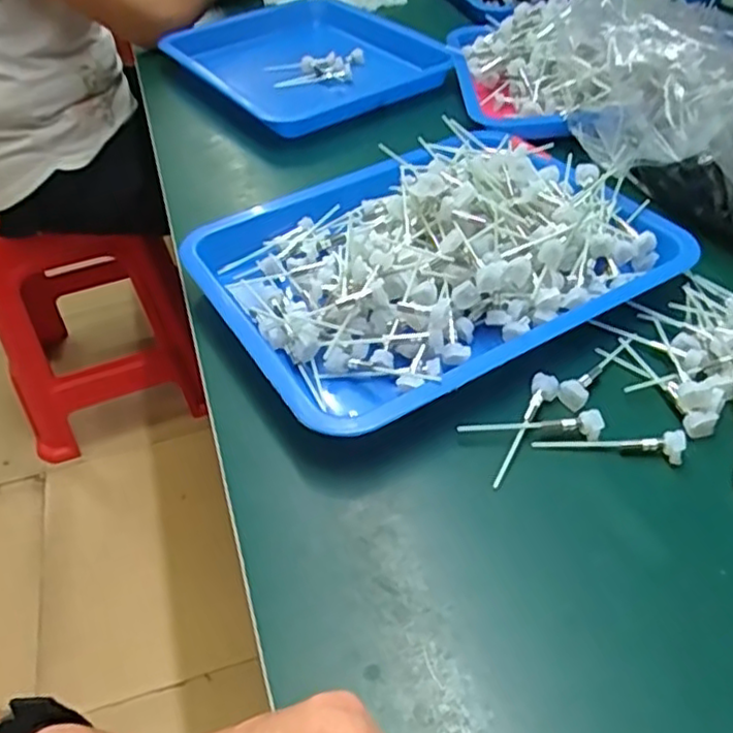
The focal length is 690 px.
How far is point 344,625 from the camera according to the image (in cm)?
35.2

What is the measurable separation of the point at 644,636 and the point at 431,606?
10.6cm

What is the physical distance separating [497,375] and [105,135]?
880 mm

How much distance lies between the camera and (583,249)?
1.693 feet

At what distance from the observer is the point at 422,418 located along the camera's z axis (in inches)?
17.59

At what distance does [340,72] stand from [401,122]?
0.392ft

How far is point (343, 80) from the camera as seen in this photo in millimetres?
848

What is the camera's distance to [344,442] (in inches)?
17.20

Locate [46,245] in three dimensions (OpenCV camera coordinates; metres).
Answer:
(-0.538, -0.204, 1.164)

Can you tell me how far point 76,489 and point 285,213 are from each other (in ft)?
3.378

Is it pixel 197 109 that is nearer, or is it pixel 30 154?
pixel 197 109

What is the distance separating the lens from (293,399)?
16.76 inches

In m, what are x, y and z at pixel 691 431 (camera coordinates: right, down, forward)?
(0.198, 0.039, 0.421)

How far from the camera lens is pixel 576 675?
33.0 centimetres

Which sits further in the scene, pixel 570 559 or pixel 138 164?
pixel 138 164

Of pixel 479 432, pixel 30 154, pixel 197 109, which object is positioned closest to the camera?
pixel 479 432

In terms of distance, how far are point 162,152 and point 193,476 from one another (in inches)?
31.46

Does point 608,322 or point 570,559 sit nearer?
point 570,559

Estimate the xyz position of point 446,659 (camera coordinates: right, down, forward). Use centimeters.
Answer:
(3.9, 14.2, 33.7)

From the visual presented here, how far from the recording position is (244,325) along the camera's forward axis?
0.490m

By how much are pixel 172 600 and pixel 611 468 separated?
1130 mm

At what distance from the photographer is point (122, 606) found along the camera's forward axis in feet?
4.344

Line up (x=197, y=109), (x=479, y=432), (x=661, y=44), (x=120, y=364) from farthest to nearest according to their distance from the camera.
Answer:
(x=120, y=364)
(x=197, y=109)
(x=661, y=44)
(x=479, y=432)
